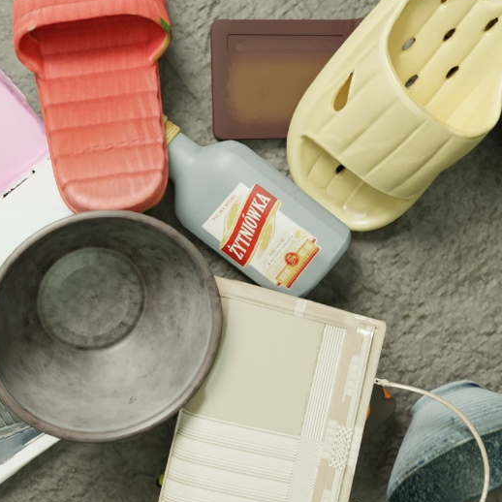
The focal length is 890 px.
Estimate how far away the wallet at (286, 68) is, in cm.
64.7
